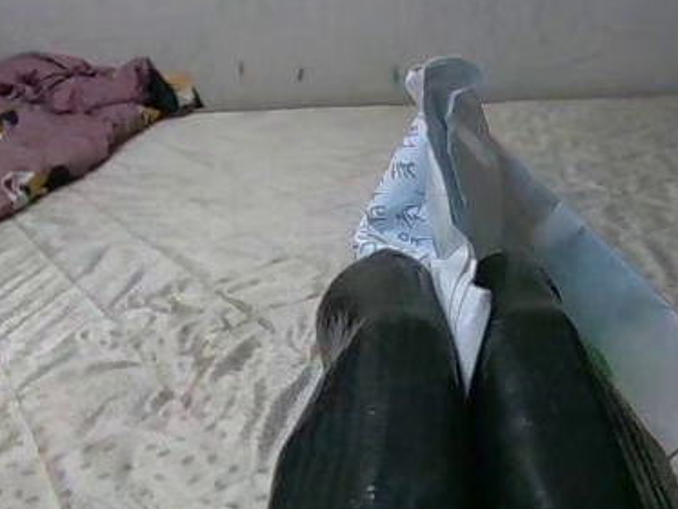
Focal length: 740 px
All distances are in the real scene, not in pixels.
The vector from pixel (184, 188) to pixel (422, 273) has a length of 92.7 centimeters.
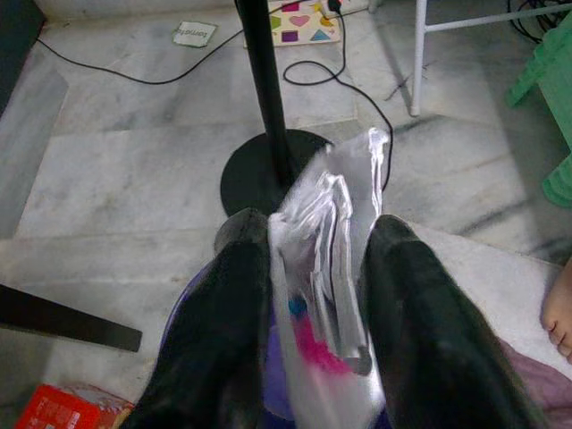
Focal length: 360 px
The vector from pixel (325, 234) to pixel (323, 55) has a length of 95.0 centimeters.
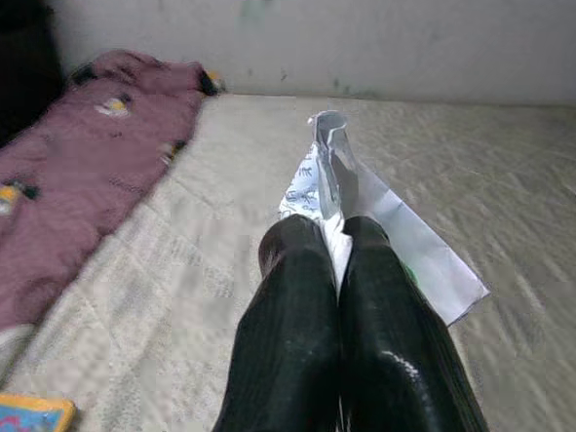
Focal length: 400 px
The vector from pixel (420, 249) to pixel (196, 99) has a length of 120.3 centimeters.
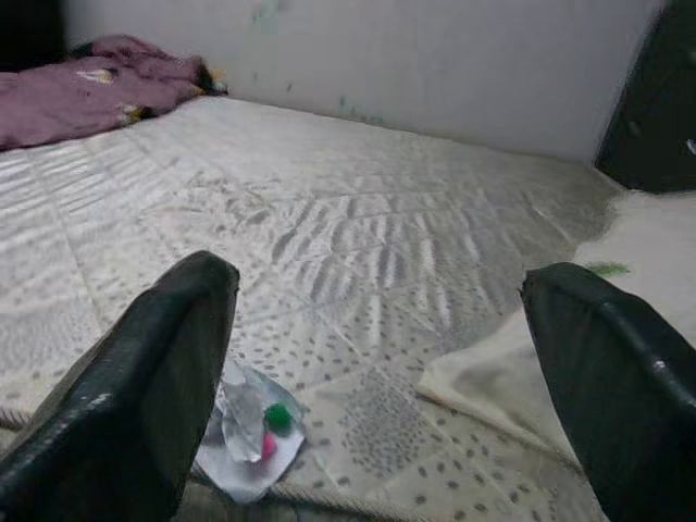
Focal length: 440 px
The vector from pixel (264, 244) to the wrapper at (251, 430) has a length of 32.4 centimeters.
